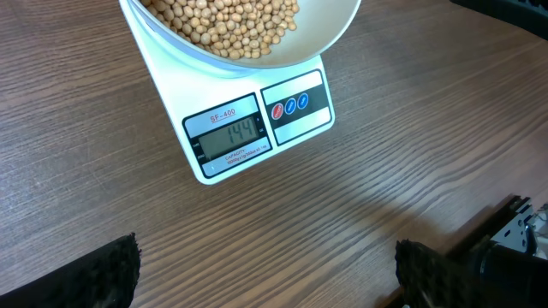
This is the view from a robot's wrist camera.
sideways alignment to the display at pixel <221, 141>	Left by 5 centimeters.
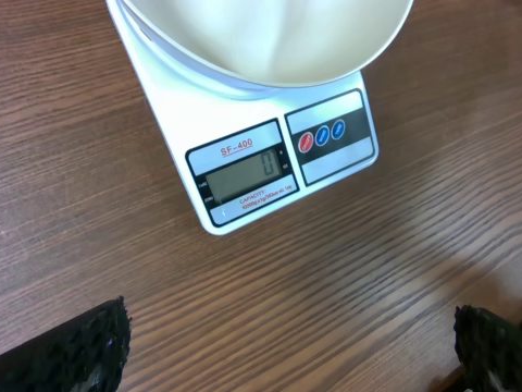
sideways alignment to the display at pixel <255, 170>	Left by 3 centimeters.
